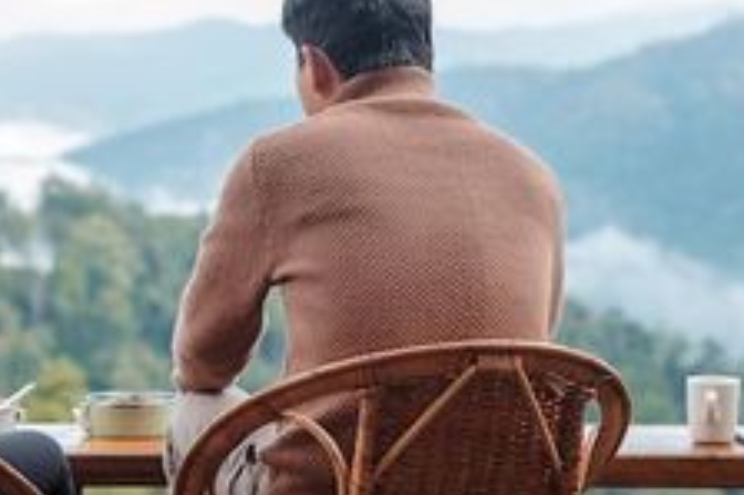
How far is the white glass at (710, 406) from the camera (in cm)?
293.9
